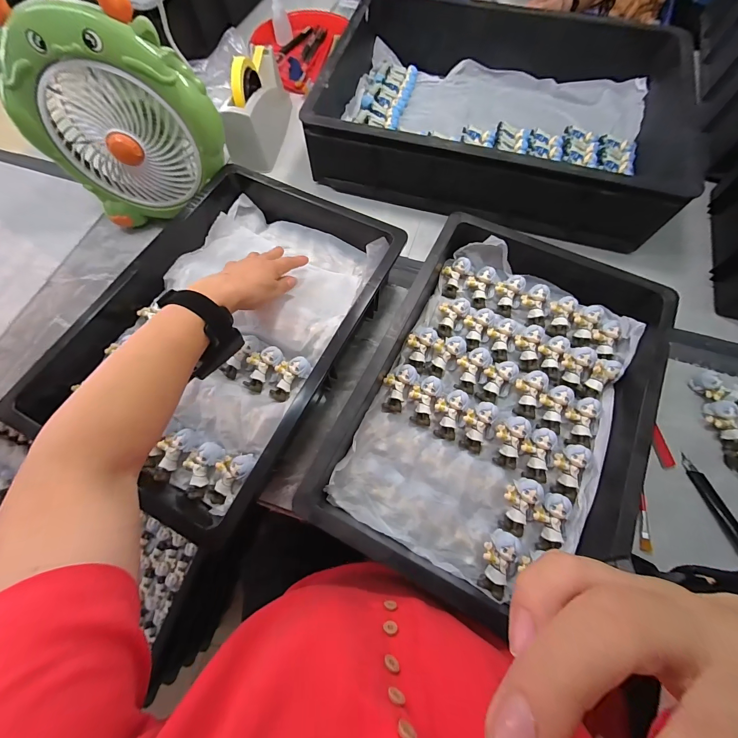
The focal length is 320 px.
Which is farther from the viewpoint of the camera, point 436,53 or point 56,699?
point 436,53

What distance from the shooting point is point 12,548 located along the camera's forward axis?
7.50 inches

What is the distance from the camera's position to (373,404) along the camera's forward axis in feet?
1.350

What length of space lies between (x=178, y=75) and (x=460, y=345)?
478mm

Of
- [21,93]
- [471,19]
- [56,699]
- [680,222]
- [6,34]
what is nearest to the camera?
[56,699]

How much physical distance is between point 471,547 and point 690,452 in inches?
12.44

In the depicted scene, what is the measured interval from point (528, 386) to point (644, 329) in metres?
0.162

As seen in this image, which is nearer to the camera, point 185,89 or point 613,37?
point 185,89

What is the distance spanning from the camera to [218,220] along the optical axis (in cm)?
49.2

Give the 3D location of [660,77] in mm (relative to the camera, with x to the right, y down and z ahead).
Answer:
(509, -508, 562)

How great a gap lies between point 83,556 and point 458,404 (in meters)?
0.361

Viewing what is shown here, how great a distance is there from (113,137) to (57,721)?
0.579 metres

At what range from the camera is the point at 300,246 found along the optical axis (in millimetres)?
511

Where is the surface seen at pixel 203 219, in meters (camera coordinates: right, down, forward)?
(-0.249, -0.225, 0.483)

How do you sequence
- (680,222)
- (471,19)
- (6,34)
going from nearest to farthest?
1. (6,34)
2. (680,222)
3. (471,19)

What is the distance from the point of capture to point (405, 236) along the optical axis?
0.447 m

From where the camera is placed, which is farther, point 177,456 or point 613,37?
point 613,37

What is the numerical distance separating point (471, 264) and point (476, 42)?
496 mm

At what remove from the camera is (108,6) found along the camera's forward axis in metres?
0.336

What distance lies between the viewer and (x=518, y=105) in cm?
64.6

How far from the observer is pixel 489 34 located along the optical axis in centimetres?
61.5

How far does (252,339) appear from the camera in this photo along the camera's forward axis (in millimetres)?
430

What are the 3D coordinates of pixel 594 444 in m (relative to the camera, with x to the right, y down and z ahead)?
(0.267, 0.089, 0.381)
